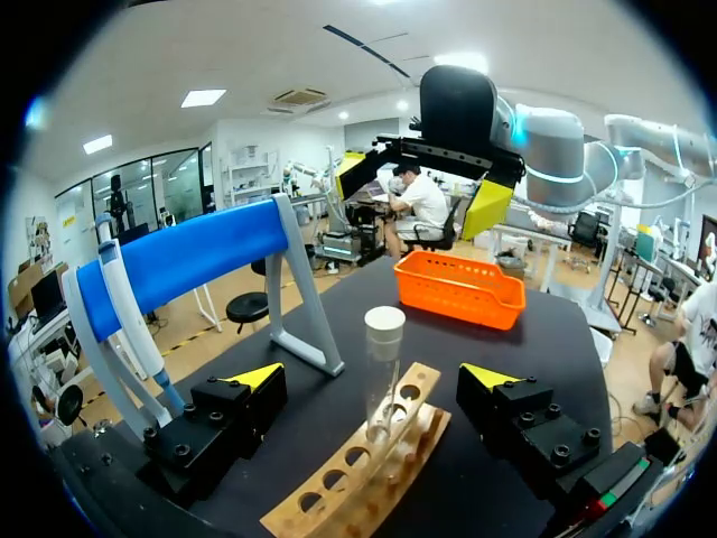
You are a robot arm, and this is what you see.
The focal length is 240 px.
Could you tell me how far apart the rack seen at column 359, row 472 and the surface at column 385, row 96 really are? No need to be exact.
About 4.6 m, straight-line.

Report the depth value at the blue-barred stand seen at column 196, row 261. No need to be exact.
Estimated at 0.2 m.

Who's farther from the camera here, the rack seen at column 359, row 472 or the surface at column 374, row 128?
The surface at column 374, row 128 is deeper.

Depth comparison between the surface at column 538, row 291 and the surface at column 385, row 96: which is farther?
The surface at column 385, row 96, I'd say.

How far away does the surface at column 268, row 175 sit from the point where this was shot? No need to be exact.
Roughly 4.3 m from the viewpoint.

Is the surface at column 491, row 136 at a shallower depth than the surface at column 371, row 110?
yes

